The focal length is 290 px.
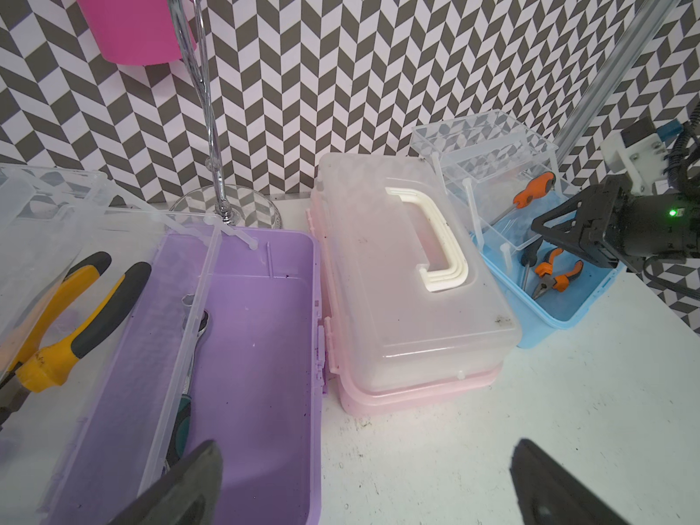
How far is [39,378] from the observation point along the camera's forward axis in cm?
16.5

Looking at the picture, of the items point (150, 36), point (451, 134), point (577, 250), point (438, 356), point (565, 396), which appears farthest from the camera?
point (451, 134)

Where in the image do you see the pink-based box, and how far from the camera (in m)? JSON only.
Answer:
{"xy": [408, 395], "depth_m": 0.262}

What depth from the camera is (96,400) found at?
0.185 m

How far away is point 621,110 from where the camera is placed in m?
0.599

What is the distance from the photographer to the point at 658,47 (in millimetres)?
538

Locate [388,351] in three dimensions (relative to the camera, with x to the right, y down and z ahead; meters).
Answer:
(0.030, 0.065, 0.225)

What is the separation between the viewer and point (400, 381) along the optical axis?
245 millimetres

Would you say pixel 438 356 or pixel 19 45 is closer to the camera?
pixel 438 356

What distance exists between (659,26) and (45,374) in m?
0.910

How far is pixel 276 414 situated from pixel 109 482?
5.16 inches

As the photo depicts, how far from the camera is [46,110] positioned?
338mm

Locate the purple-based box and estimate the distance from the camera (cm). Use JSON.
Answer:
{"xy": [254, 345], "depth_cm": 32.0}

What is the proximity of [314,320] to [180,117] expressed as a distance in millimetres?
324

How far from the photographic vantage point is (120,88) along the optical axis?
349 mm

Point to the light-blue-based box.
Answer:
(568, 314)

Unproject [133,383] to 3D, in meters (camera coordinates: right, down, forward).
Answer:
(-0.158, 0.083, 0.208)

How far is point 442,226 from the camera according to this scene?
314 millimetres

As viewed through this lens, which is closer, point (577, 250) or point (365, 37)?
point (577, 250)

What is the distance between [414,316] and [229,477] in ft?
0.666
